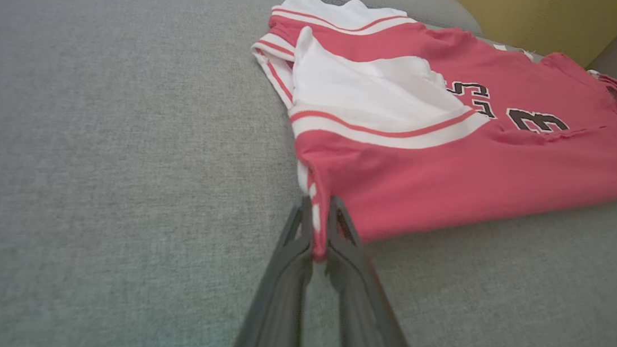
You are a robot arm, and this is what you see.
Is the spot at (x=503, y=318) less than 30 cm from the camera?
Yes.

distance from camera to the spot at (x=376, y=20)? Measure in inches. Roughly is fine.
About 11 in.

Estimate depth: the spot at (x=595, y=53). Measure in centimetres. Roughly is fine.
About 65 cm.

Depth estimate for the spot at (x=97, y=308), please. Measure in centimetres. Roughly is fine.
About 10 cm.

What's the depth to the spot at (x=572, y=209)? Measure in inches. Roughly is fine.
About 7 in.

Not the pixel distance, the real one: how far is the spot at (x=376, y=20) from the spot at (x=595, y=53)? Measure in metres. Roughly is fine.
About 0.78 m.

